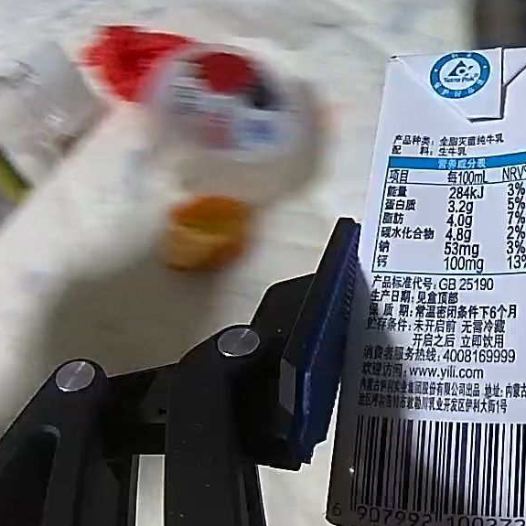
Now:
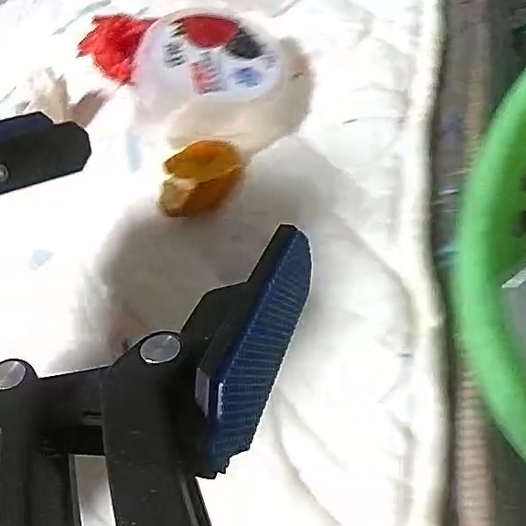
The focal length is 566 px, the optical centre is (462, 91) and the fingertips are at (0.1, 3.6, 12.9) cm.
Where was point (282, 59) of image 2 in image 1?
[300, 113]
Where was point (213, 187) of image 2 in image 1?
[216, 246]
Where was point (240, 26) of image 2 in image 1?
[259, 71]
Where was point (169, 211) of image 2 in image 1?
[168, 263]
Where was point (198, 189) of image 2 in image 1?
[200, 246]
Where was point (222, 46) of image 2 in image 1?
[239, 93]
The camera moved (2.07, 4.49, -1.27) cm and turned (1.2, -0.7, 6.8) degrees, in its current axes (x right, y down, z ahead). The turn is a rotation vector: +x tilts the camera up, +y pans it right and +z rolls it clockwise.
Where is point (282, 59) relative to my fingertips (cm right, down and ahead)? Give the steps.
Same point in image 1: (300, 113)
Lens distortion: small
Corrected for the turn = (300, 113) rotated by (-1.2, 0.7, -6.8) degrees = (312, 143)
Disparity in y = 143 - 59 = 84 px
Pixels from centre = 143 - 91 = 52 px
Depth = (focal length × move down - pixels from centre × move ahead) / disparity = (566 × 4.49 - 52 × (-1.27)) / 84 = (2541.34 - (-66.04)) / 84 = 2607.38 / 84 = 31.0 cm
Right of the camera ≈ -10.3 cm
Down from the camera ≈ -1.8 cm
Offset = (right, down, depth) - fingertips = (-10.3, -1.8, 31.0) - (0.1, 3.6, 12.9) = (-10.4, -5.4, 18.1) cm
Between the fingers? no
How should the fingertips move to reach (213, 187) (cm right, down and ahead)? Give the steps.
Same point in image 1: (216, 246)
Lens distortion: too large to triangulate
Depth ≈ 25.5 cm
Right of the camera ≈ -12.2 cm
Down from the camera ≈ 4.7 cm
Offset = (right, down, depth) - fingertips = (-12.2, 4.7, 25.5) - (0.1, 3.6, 12.9) = (-12.3, 1.1, 12.6) cm
Between the fingers? no
